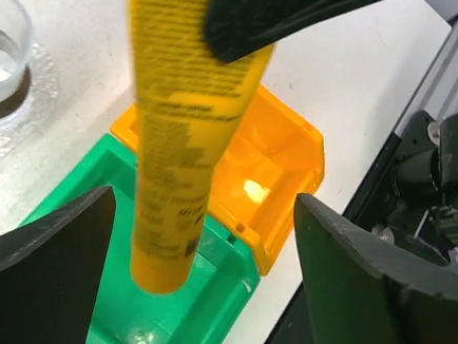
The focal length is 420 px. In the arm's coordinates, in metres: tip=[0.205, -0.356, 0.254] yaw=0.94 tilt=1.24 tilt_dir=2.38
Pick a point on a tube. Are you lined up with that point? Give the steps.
Tube: at (193, 98)
Where the gripper would land, going straight down: (202, 199)
Gap right in the image: about -0.014 m
Gap up in the image: about 0.022 m
Image right, in the arm's axes = (cos(yaw), sin(yaw)) = (cos(0.94), sin(0.94)) = (0.590, 0.808)
Image up, in the arm's axes = (-sin(yaw), cos(yaw)) = (-0.808, 0.590)
Move = gap right * image right + gap up * image up = -0.014 * (0.590, 0.808) + 0.022 * (-0.808, 0.590) = (-0.026, 0.002) m
Goal = tip + move = (0.205, -0.356) + (-0.026, 0.002) = (0.179, -0.354) m
Length of the move = sqrt((-0.026)^2 + 0.002^2) = 0.026 m
Lined up (within 0.02 m)? 0.026 >= 0.02, so no
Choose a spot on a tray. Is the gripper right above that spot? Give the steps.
Tray: at (160, 341)
Where the gripper would land, going straight down: (202, 199)
Gap right in the image: about 0.040 m, after correcting for the viewing angle (in raw pixels, the point is left of the landing spot)
Gap up in the image: about -0.072 m
Image right, in the arm's axes = (cos(yaw), sin(yaw)) = (cos(0.94), sin(0.94)) = (0.590, 0.808)
Image up, in the arm's axes = (-sin(yaw), cos(yaw)) = (-0.808, 0.590)
Move = gap right * image right + gap up * image up = 0.040 * (0.590, 0.808) + (-0.072) * (-0.808, 0.590) = (0.082, -0.010) m
Goal = tip + move = (0.205, -0.356) + (0.082, -0.010) = (0.287, -0.366) m
Length of the move = sqrt(0.082^2 + (-0.010)^2) = 0.083 m
Lined up (within 0.02 m)? 0.083 >= 0.02, so no
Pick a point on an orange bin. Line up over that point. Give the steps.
Orange bin: at (271, 163)
Where the gripper would land, going straight down: (202, 199)
Gap right in the image: about 0.146 m
Gap up in the image: about 0.097 m
Image right, in the arm's axes = (cos(yaw), sin(yaw)) = (cos(0.94), sin(0.94)) = (0.590, 0.808)
Image up, in the arm's axes = (-sin(yaw), cos(yaw)) = (-0.808, 0.590)
Move = gap right * image right + gap up * image up = 0.146 * (0.590, 0.808) + 0.097 * (-0.808, 0.590) = (0.008, 0.175) m
Goal = tip + move = (0.205, -0.356) + (0.008, 0.175) = (0.213, -0.181) m
Length of the move = sqrt(0.008^2 + 0.175^2) = 0.175 m
Already lined up (within 0.02 m)? 0.175 >= 0.02, so no
